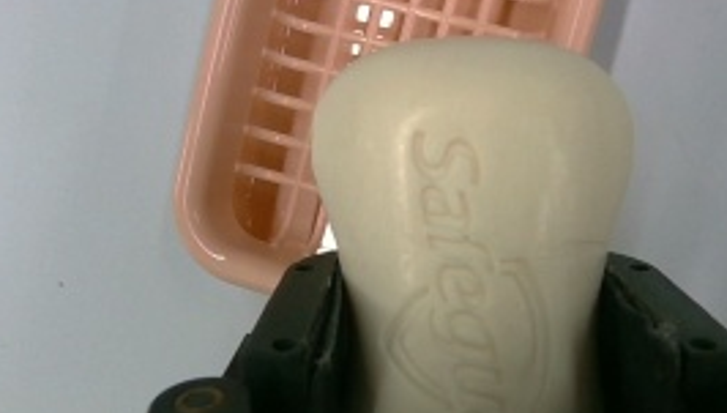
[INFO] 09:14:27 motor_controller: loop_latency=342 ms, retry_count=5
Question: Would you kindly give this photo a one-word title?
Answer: Cleanliness

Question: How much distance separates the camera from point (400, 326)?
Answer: 8.2 cm

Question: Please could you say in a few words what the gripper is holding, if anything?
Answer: A cream-coloured bar of soap

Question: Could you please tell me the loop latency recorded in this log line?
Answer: The loop latency recorded is 342 ms.

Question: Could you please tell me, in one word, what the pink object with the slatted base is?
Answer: Dish

